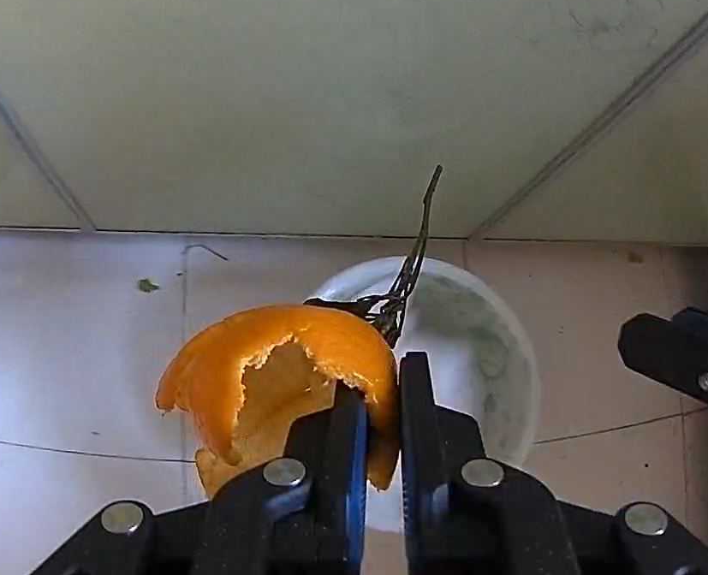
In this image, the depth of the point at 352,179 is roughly 0.416 metres.
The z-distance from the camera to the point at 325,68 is 0.280 metres.
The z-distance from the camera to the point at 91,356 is 0.444 metres.
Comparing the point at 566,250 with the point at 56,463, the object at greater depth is the point at 566,250.
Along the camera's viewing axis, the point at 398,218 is 0.487 metres out.
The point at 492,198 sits 0.442 metres from the camera.
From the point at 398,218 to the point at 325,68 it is 0.222 metres.
